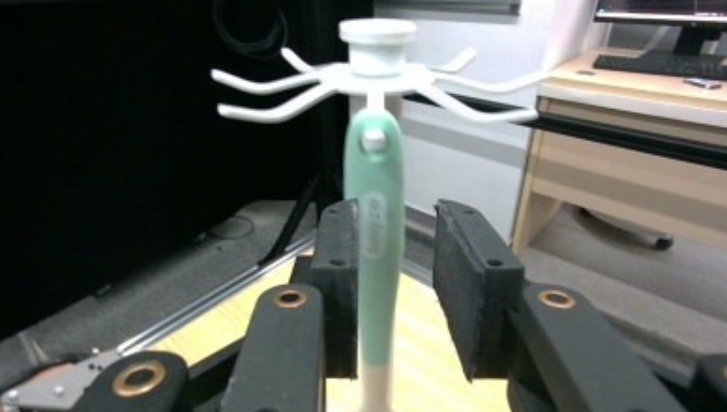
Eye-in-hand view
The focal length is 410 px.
- From where this photo was taken, how far away is point (117, 8)? Roughly is fine. Reply in plain English.
- The camera depth at point (117, 8) is 1.2 m.
- Need the closer of point (608, 250) and point (598, 148) to the camera. Reply in plain English.
- Point (608, 250) and point (598, 148) differ in depth, and the closer of them is point (598, 148).
- From this vantage point, how far off is point (199, 92)? Roughly is fine. Reply in plain English.
- Along the camera's viewing axis, point (199, 92) is 1.5 m out.
- camera to point (30, 253) distance pls
Roughly is fine. Reply in plain English.
- The range from the camera to point (30, 253) is 1.2 m.
- Which of these two is further from the camera: point (44, 235), point (724, 279)? Reply in plain English.
- Of point (44, 235) and point (724, 279), the one sitting further away is point (724, 279).
- Now find how far point (44, 235) is from point (598, 148). Roughly is fine. Reply in plain English.
- From point (598, 148) to point (44, 235) it is 1.8 m.
